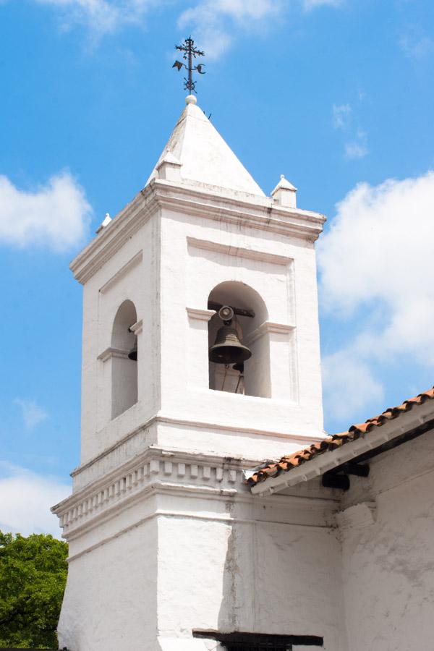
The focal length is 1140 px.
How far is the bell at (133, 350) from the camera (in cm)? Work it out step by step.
Opposite edges: (136, 337), (136, 361)
Real span ≈ 27.7 cm
Apparent span = 361 − 337 = 24 px
Distance from the camera = focal length × real span / apparent span = 1140 × 27.7 / 24 = 1315.8 cm
